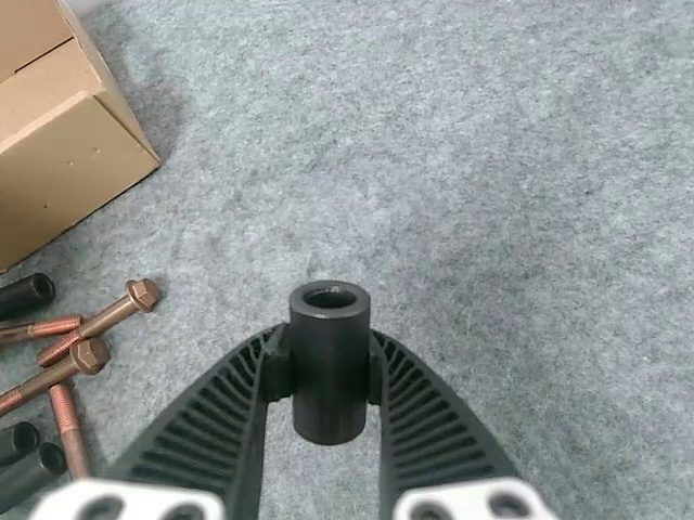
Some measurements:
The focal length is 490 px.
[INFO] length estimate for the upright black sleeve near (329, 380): 1.6 in
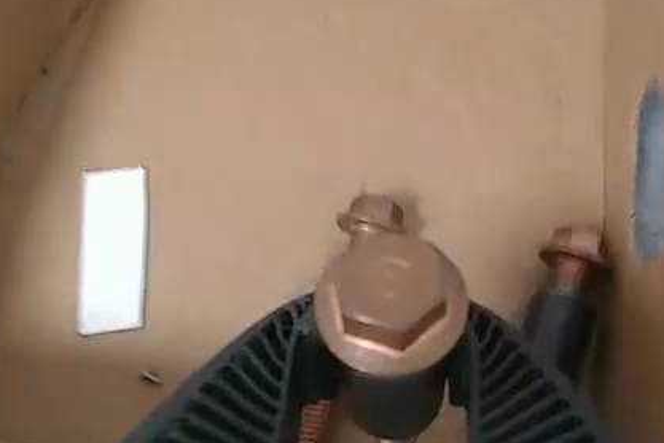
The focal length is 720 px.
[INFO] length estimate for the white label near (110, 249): 2.0 in
